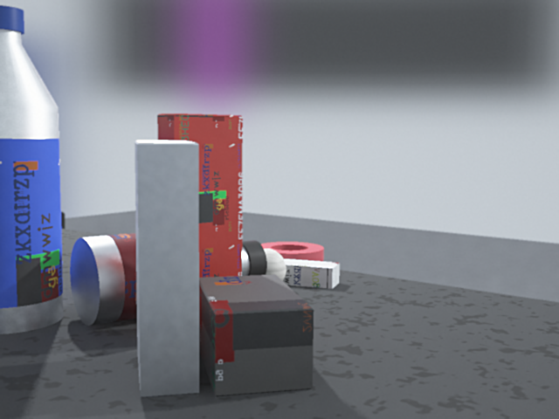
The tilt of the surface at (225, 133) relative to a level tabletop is 90 degrees.
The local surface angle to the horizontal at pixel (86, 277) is 90 degrees.
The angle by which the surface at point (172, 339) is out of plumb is 0 degrees.
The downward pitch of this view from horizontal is 6 degrees.
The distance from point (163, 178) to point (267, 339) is 3.3 inches.
